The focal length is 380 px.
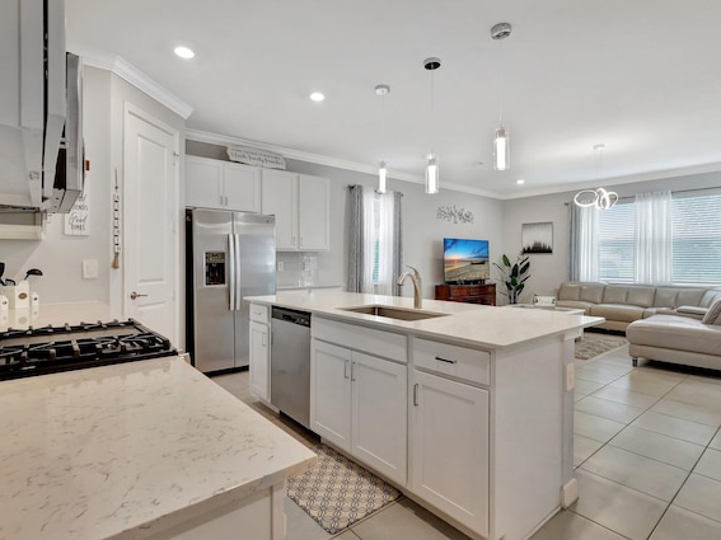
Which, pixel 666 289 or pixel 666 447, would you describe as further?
pixel 666 289

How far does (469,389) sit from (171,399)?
3.59 feet

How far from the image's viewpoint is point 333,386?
2.29 metres

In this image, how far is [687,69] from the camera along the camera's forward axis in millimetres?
2729

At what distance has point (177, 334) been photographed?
3.50m

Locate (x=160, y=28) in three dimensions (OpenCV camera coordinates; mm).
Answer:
(-1236, -1502, 2404)

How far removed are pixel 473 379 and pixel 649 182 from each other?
6.68m

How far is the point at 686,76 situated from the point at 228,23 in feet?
11.0

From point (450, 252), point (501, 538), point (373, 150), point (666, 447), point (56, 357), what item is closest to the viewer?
point (56, 357)

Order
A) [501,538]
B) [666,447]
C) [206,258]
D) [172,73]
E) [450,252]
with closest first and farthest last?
[501,538] < [666,447] < [172,73] < [206,258] < [450,252]

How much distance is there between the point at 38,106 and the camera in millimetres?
559

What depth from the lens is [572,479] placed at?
189 cm

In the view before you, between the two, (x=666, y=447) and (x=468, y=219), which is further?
(x=468, y=219)

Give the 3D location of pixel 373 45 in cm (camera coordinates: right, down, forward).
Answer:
(9, -150, 252)

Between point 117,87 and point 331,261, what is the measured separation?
317 cm

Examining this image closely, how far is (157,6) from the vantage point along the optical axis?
2.21m

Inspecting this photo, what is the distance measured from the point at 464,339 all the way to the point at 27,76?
1422 mm

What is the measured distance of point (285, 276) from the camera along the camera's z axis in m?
5.03

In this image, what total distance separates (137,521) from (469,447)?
1321 millimetres

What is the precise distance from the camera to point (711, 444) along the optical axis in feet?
7.85

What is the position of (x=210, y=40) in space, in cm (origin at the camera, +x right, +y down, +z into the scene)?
(-97, -150, 251)

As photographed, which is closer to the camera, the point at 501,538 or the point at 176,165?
the point at 501,538

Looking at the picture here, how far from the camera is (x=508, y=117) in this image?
373 centimetres
